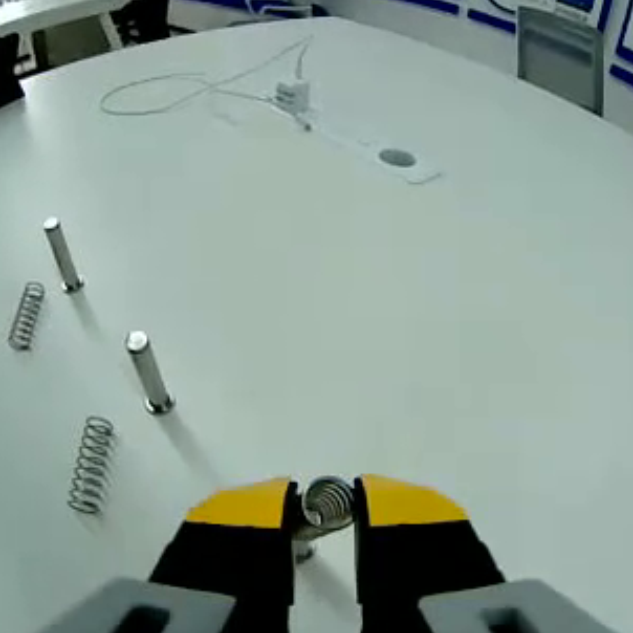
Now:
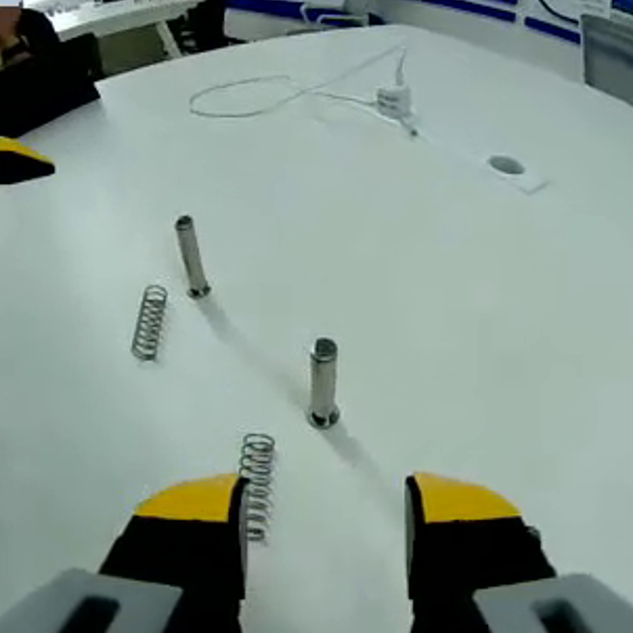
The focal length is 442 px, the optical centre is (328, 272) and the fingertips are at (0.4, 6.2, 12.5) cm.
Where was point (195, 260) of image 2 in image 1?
[66, 259]
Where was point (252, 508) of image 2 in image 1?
[89, 483]
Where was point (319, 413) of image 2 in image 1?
[155, 401]
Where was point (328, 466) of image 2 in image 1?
[164, 452]
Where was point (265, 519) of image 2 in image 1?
[100, 495]
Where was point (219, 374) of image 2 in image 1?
[82, 363]
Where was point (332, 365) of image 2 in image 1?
[149, 356]
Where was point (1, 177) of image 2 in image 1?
out of view
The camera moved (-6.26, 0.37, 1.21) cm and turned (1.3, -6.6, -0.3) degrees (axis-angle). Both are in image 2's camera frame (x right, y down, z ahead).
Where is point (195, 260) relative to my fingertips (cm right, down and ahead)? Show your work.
Same point in image 1: (66, 259)
Lens distortion: too large to triangulate
Depth ~ 27.0 cm
Right of the camera ~ -8.4 cm
Down from the camera ~ -0.7 cm
From the fingertips = (right, down, depth) - fingertips = (-8.4, -0.7, 27.0) - (0.4, 6.2, 12.5) = (-8.8, -6.9, 14.5) cm
Between the fingers? no
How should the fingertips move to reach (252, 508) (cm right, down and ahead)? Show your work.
Same point in image 1: (89, 483)
Lens distortion: too large to triangulate
Depth ~ 18.1 cm
Right of the camera ~ -3.5 cm
Down from the camera ~ 10.9 cm
From the fingertips = (right, down, depth) - fingertips = (-3.5, 10.9, 18.1) - (0.4, 6.2, 12.5) = (-3.9, 4.7, 5.6) cm
Between the fingers? no
